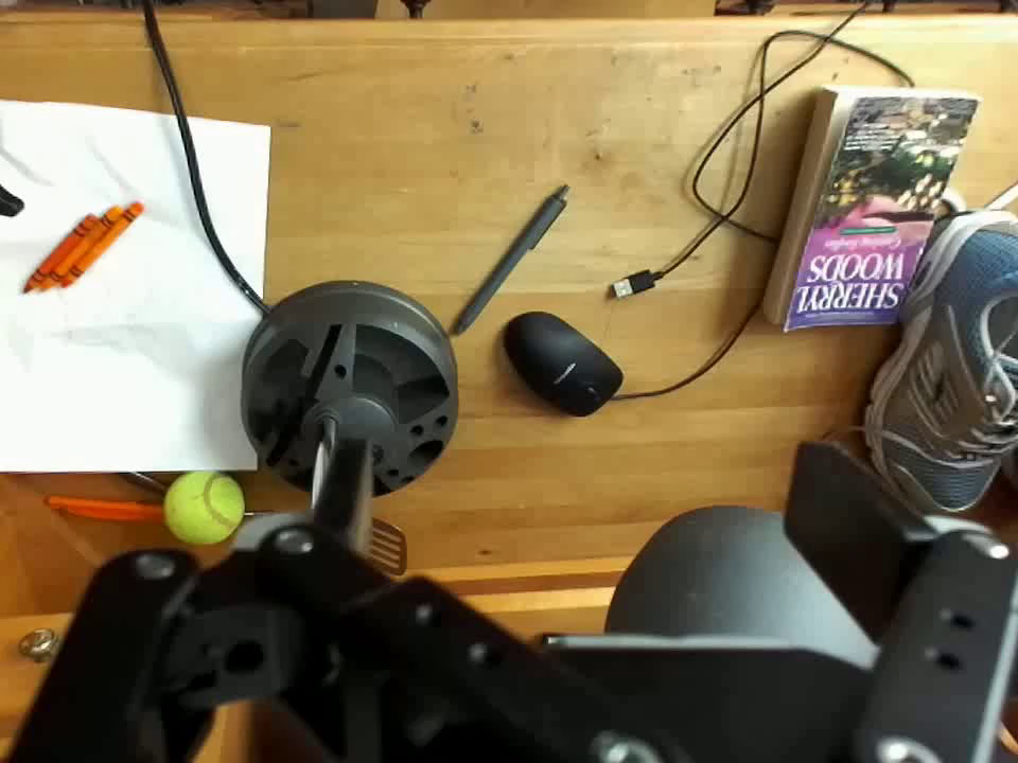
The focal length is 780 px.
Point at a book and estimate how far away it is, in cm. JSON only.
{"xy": [875, 207], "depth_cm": 55.1}
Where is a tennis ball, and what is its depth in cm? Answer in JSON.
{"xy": [203, 508], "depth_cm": 61.1}
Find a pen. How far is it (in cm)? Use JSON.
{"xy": [510, 261], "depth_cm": 58.9}
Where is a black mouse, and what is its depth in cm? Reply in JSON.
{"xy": [560, 362], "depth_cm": 60.8}
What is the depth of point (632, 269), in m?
0.608
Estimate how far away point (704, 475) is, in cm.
70.8
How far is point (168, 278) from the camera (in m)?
0.573
